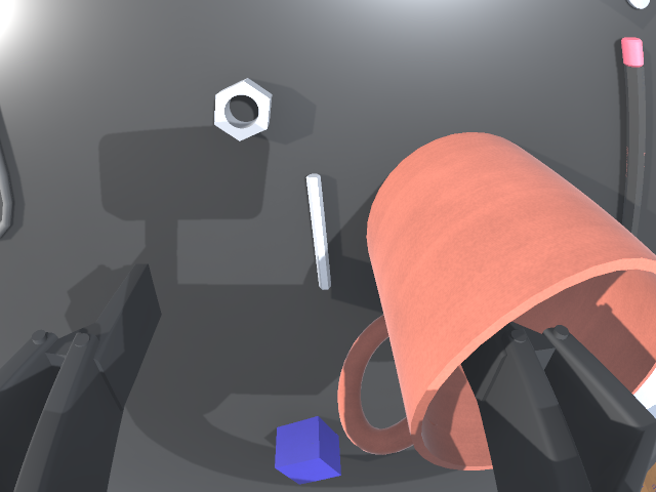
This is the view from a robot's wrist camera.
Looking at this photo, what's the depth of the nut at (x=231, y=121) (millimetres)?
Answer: Approximately 133 mm.
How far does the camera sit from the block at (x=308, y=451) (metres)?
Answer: Roughly 0.221 m from the viewpoint.
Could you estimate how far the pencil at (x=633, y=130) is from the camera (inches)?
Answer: About 5.4 in from the camera.
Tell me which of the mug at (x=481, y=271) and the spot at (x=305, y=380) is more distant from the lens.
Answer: The spot at (x=305, y=380) sits farther back.
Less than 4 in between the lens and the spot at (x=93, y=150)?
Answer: nope
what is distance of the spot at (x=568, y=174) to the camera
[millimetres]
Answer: Somewhere near 157 mm.
